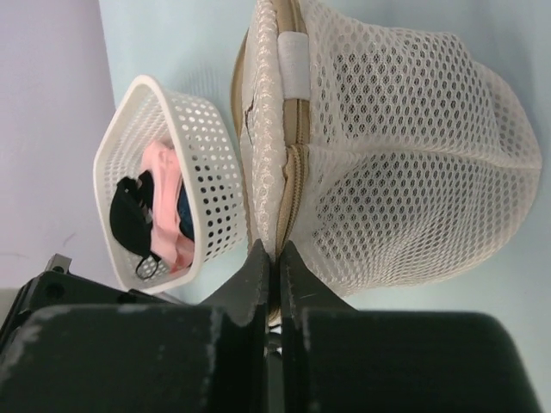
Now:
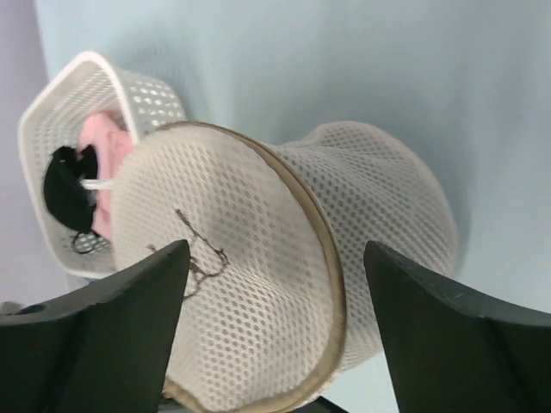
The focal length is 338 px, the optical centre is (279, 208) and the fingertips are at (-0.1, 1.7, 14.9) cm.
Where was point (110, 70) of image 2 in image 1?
[159, 93]
